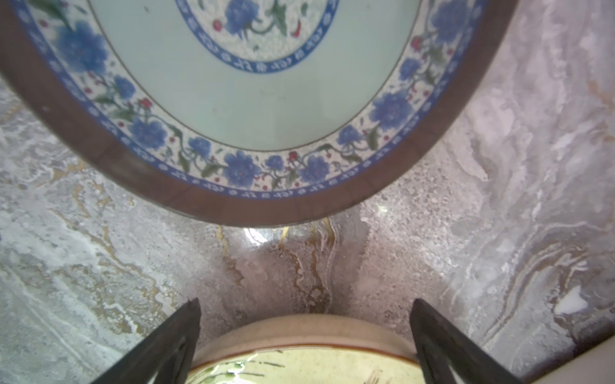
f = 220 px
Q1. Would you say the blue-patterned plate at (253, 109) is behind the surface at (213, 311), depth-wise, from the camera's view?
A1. no

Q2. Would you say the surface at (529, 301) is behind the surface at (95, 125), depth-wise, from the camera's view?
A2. yes

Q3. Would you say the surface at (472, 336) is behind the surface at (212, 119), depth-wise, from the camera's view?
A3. yes

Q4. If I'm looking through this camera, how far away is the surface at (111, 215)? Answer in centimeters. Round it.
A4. about 10 centimetres

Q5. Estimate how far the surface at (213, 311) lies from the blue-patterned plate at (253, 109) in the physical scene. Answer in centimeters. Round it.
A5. about 11 centimetres

